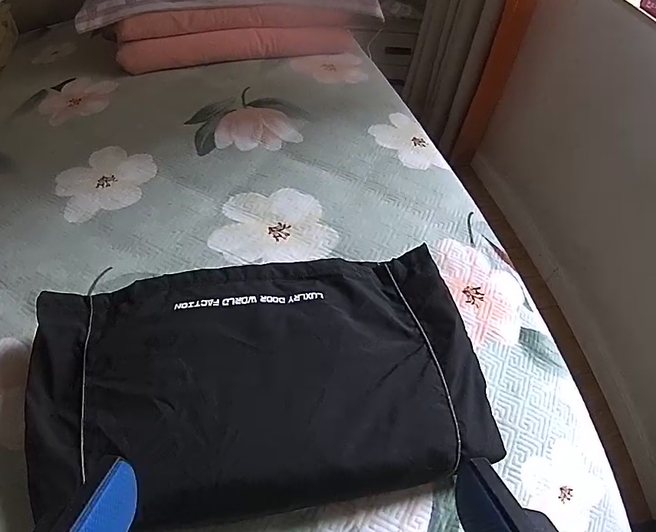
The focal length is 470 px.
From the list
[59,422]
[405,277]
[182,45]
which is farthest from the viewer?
[182,45]

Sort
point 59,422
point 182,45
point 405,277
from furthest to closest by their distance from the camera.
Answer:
1. point 182,45
2. point 405,277
3. point 59,422

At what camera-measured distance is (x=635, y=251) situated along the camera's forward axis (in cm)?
112.0

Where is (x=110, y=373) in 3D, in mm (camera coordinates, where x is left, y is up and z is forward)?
(236, -112, 462)

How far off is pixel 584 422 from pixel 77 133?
1.08m

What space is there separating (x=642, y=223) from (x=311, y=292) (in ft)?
3.44

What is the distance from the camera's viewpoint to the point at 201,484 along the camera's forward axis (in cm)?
40.5

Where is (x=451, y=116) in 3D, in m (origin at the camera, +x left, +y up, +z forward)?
(-0.440, 0.541, 1.586)

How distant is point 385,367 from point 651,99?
1129mm

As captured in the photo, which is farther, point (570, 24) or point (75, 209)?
point (570, 24)

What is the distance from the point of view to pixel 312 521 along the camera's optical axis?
0.47 meters

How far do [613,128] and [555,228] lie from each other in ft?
1.30

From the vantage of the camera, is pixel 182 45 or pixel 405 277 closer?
pixel 405 277

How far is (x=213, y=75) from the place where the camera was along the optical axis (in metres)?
1.07

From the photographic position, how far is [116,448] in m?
0.41

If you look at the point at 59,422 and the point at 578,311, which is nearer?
the point at 59,422

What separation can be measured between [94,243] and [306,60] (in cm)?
76.4

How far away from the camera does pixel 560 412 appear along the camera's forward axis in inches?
23.79

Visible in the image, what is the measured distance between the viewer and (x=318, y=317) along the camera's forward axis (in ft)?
1.77

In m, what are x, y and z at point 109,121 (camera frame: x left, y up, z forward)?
(0.460, 0.328, 0.909)

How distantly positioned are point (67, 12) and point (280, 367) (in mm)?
1508

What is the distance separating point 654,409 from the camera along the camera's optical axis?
3.486 ft

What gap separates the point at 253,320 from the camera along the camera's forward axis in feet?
1.72
